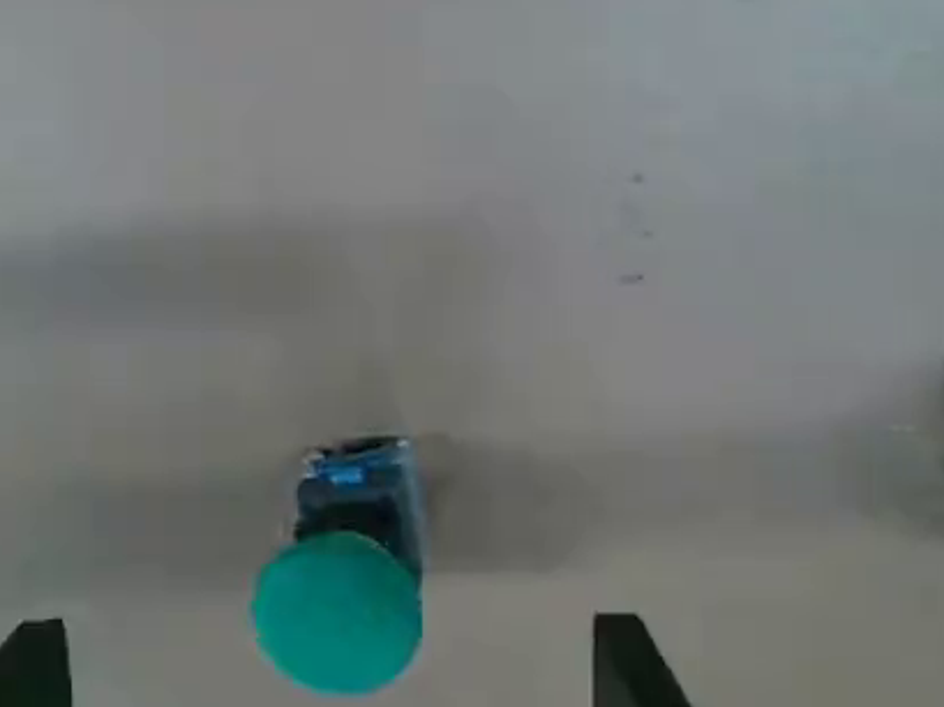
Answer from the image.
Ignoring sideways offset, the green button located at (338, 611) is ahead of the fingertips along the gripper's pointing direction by 4.5 cm.
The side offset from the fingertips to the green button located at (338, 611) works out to 0.3 cm left.
